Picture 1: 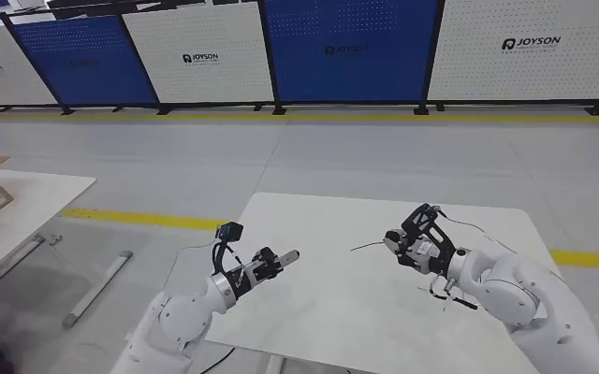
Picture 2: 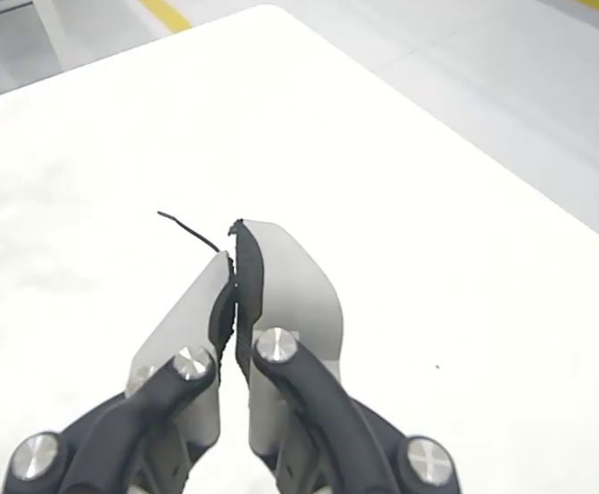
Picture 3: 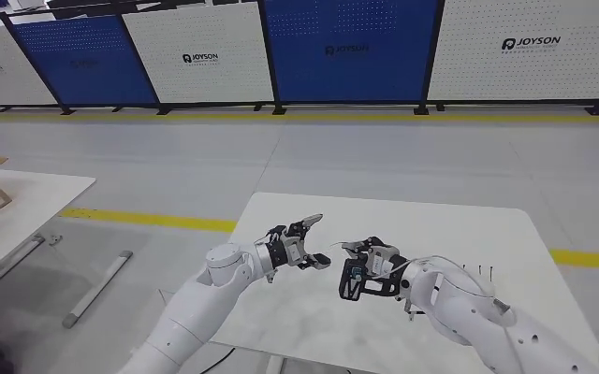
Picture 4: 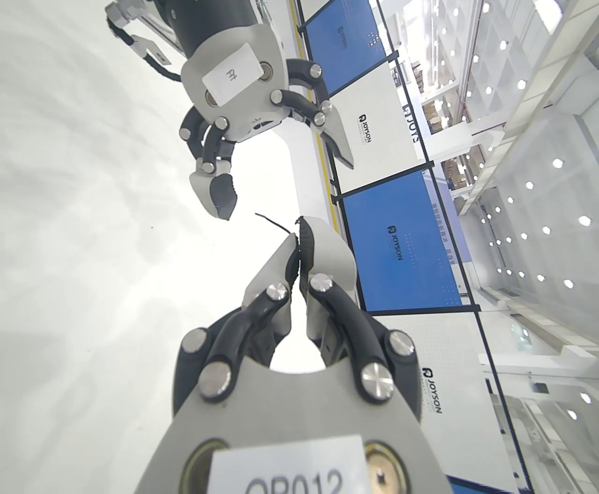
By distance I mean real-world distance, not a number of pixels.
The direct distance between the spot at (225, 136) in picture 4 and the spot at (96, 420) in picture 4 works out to 0.286 m.
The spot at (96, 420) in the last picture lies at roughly 0.193 m from the camera.
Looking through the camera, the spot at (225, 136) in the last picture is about 0.160 m away.
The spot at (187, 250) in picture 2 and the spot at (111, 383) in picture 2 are 0.138 m apart.
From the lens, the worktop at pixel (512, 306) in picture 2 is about 0.382 m away.
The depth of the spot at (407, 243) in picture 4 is 2.176 m.
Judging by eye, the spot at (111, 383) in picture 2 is 0.305 m from the camera.
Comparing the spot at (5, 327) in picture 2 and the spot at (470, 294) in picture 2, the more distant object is the spot at (470, 294) in picture 2.
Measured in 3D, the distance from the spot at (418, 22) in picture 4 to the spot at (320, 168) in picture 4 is 6.230 m.
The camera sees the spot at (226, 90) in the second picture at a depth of 0.514 m.
